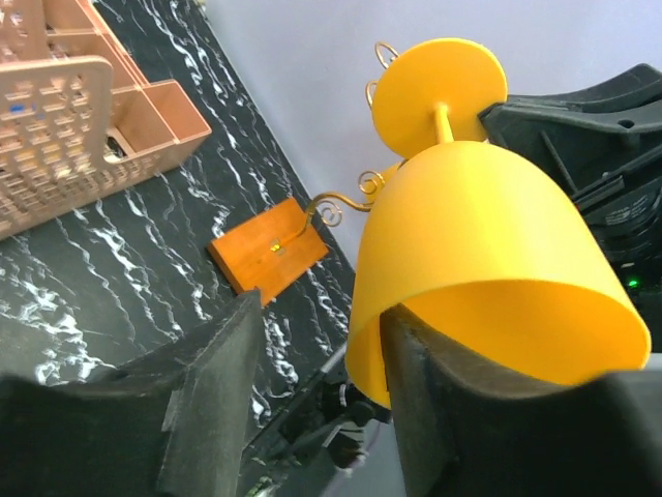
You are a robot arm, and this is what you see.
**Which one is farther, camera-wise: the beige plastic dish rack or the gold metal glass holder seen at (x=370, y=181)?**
Checking the beige plastic dish rack against the gold metal glass holder seen at (x=370, y=181), the farther from the camera turns out to be the gold metal glass holder.

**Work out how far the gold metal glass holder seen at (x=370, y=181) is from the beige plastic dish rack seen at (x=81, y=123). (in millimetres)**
The gold metal glass holder seen at (x=370, y=181) and the beige plastic dish rack seen at (x=81, y=123) sit about 338 millimeters from each other.

